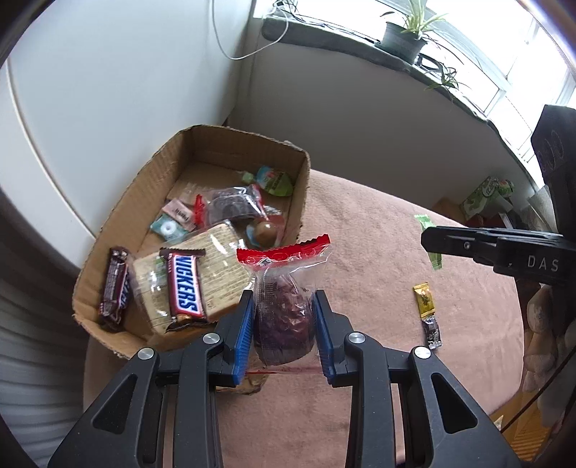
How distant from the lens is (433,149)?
0.64 metres

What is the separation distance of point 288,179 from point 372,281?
0.17 meters

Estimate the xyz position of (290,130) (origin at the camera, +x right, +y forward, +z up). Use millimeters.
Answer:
(22, 694, 371)

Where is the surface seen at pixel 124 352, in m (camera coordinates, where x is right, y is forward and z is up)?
(-0.112, 0.110, -0.080)

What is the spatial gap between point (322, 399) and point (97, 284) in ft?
0.78

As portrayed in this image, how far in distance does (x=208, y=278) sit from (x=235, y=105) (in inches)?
25.95

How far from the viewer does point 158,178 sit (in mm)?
218

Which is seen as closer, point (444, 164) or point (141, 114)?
point (141, 114)

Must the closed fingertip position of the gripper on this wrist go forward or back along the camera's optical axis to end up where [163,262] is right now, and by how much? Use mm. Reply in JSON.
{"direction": "forward", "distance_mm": 42}

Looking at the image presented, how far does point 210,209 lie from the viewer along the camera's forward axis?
0.731ft

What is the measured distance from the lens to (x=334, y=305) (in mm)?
229

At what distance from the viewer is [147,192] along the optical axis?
0.21 metres

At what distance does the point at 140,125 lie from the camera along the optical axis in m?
0.20

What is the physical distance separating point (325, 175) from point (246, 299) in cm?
26.9

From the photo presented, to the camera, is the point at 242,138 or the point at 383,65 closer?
the point at 242,138

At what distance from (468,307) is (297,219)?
337 mm

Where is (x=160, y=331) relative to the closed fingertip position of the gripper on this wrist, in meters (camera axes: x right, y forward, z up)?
(-0.098, 0.014, -0.037)

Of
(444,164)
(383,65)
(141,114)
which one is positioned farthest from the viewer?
(444,164)

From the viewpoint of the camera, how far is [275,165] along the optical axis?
0.27 metres

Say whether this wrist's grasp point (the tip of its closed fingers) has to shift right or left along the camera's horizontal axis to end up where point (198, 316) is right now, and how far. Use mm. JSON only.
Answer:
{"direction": "left", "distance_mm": 57}

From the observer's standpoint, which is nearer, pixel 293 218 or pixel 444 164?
pixel 293 218

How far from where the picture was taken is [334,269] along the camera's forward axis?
0.827 feet

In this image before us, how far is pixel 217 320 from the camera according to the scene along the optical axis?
16.6 cm

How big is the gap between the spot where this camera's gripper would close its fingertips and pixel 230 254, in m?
0.08

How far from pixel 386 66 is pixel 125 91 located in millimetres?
638

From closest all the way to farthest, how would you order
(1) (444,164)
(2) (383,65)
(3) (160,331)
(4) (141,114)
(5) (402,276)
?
(3) (160,331) → (4) (141,114) → (5) (402,276) → (2) (383,65) → (1) (444,164)

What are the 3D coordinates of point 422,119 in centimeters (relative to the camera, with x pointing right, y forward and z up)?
(46.2, 55.5, 40.1)
